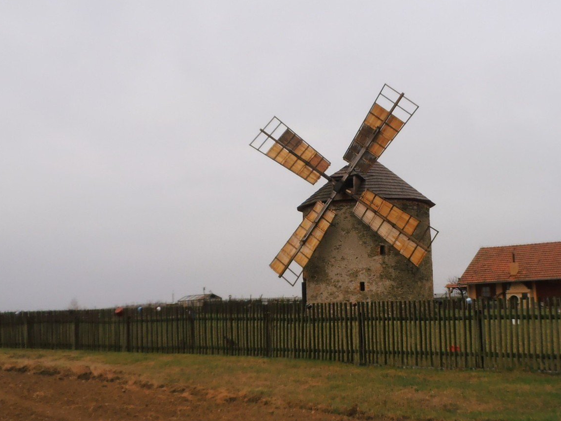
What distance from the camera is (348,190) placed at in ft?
80.4

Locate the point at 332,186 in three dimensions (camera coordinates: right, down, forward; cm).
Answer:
(220, -98, 2514)

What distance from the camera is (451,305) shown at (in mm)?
14378

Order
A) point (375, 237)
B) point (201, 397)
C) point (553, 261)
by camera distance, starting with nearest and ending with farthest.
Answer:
point (201, 397), point (375, 237), point (553, 261)

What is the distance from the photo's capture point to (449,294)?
46.9 meters

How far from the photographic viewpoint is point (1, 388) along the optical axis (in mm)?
16588

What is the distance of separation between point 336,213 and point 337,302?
469 cm

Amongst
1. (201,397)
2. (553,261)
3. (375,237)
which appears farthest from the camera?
(553,261)

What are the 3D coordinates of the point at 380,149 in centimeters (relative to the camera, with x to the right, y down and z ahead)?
(419, -255, 2514)

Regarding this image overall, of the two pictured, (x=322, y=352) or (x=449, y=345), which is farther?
(x=322, y=352)

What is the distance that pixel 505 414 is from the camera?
9026 mm

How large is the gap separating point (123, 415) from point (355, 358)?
6.98m

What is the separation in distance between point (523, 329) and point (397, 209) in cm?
997

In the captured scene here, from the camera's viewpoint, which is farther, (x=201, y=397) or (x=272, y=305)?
(x=272, y=305)

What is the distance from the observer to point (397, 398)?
435 inches

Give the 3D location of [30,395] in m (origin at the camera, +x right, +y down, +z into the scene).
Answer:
(-5.85, 4.39, 14.98)

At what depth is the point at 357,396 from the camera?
11.6 meters

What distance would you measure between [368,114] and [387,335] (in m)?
12.4

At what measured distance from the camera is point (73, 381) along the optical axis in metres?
17.7

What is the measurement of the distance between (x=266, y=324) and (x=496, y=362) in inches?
305

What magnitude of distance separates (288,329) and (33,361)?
11021mm

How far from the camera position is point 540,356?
12.8 meters

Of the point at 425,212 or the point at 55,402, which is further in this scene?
the point at 425,212
